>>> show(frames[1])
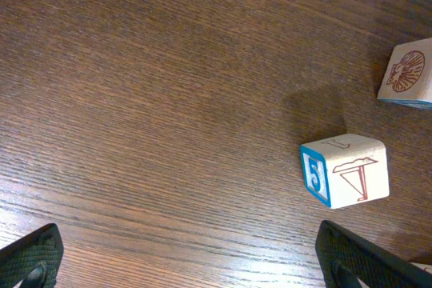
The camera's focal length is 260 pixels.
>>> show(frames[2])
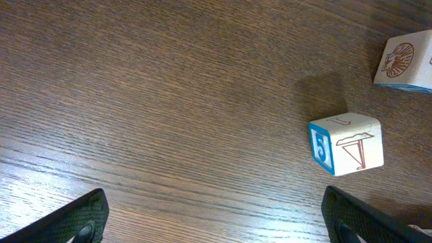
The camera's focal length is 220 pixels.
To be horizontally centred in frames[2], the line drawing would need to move left.
